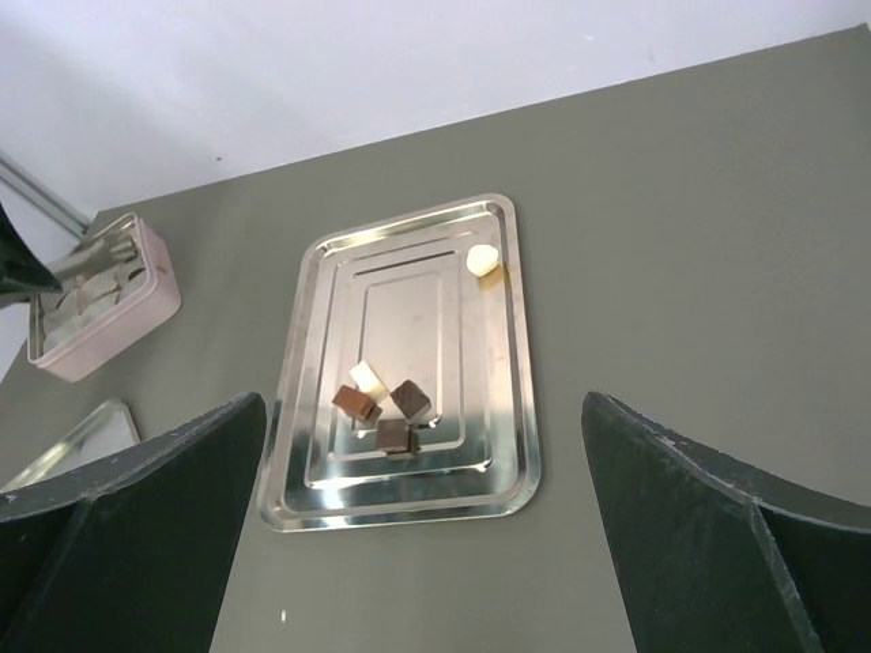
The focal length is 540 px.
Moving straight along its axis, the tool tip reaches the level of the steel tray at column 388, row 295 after 12.6 inches.
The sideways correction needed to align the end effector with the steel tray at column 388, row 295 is 1.8 inches to the left.
